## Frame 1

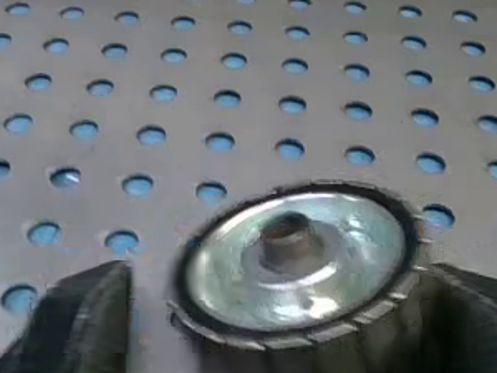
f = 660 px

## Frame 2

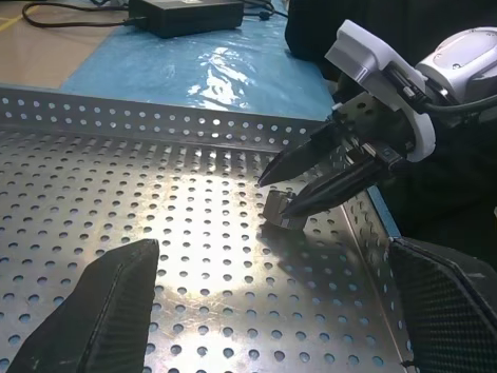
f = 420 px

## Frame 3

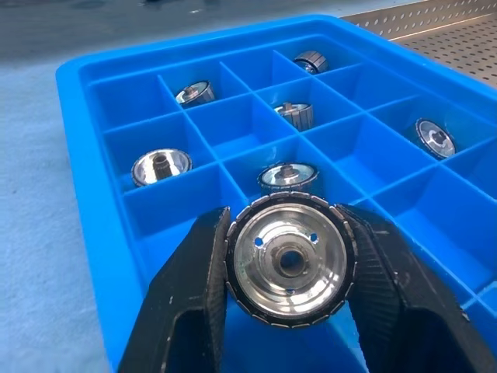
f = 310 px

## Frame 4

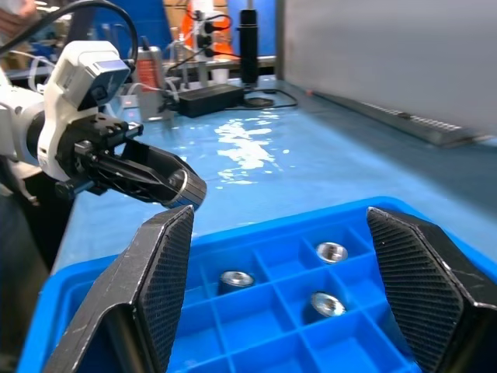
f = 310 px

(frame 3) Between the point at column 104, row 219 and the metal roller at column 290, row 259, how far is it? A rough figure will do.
75 mm
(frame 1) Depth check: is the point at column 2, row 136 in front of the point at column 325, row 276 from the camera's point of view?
no
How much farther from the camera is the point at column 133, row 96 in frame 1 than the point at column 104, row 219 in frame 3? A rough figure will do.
32 mm
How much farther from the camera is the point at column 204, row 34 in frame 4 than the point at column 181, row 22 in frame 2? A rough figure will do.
194 mm
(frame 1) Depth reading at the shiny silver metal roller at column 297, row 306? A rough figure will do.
84 mm
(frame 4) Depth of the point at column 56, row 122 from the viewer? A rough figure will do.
228 mm
